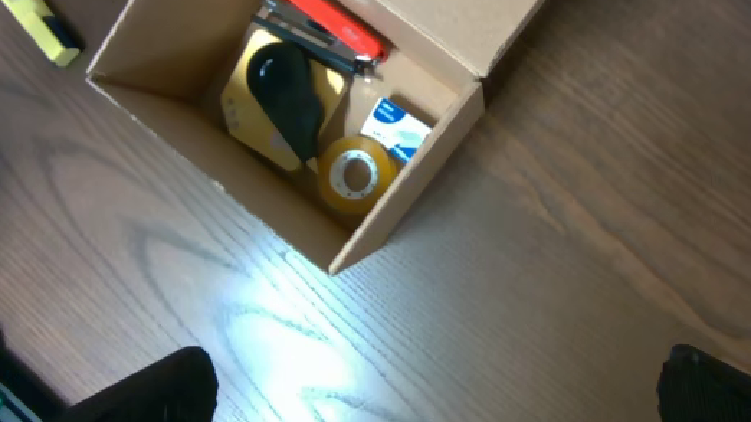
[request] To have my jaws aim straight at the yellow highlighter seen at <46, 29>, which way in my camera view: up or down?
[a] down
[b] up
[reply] [b] up
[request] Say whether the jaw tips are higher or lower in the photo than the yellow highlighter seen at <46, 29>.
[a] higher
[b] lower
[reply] [b] lower
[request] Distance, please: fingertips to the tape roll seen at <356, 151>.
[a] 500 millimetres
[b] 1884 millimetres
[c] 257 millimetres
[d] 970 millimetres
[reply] [c] 257 millimetres
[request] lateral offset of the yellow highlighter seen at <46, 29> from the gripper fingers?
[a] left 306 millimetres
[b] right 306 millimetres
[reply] [a] left 306 millimetres
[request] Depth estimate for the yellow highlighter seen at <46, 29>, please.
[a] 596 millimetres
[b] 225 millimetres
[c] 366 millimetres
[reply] [c] 366 millimetres
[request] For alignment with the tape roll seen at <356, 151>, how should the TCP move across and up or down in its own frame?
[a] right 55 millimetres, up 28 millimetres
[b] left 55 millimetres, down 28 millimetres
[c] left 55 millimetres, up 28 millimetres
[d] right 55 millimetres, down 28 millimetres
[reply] [b] left 55 millimetres, down 28 millimetres
